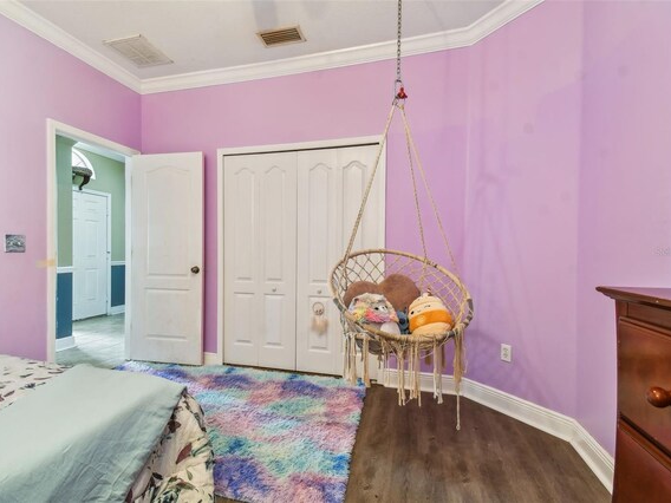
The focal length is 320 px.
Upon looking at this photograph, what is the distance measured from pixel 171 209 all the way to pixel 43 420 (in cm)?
241

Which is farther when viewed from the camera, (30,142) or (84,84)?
(84,84)

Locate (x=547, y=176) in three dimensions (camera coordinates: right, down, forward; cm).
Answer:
(128, -46, 204)

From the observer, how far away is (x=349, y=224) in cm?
275

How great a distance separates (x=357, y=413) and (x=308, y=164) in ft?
6.50

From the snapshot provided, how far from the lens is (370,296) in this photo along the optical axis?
1874 mm

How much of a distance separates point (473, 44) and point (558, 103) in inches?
34.6

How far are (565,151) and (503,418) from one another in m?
1.70

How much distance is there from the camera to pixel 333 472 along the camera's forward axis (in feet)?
5.16

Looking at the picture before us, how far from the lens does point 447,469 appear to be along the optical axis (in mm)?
1652

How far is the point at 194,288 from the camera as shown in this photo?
297cm

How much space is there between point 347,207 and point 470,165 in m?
0.98

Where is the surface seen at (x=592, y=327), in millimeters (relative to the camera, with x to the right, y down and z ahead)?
(1344, 399, 1777)

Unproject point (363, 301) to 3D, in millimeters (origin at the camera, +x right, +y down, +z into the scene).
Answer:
(151, 282, 1836)

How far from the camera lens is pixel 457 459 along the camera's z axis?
173 centimetres

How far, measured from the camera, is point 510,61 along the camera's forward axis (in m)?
2.23

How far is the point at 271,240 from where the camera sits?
291 cm

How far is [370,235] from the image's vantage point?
2710 millimetres

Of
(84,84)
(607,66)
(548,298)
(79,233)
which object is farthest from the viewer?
(79,233)

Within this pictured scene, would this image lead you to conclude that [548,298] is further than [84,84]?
No

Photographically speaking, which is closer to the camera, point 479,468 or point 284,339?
point 479,468

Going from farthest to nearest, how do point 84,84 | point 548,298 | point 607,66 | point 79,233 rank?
point 79,233 > point 84,84 > point 548,298 > point 607,66

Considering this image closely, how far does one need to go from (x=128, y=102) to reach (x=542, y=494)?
4117 millimetres
